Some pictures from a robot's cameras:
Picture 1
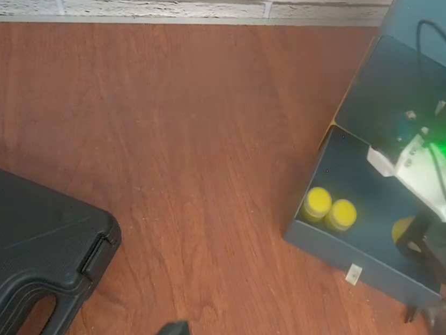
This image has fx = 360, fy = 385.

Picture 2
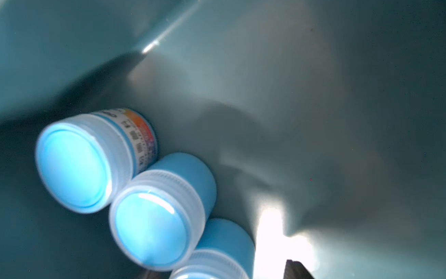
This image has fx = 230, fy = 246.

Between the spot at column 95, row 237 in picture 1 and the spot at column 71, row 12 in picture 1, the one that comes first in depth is the spot at column 95, row 237 in picture 1.
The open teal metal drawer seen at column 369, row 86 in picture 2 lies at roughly 9.0 centimeters from the camera.
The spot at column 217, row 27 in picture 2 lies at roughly 9.5 centimeters from the camera.
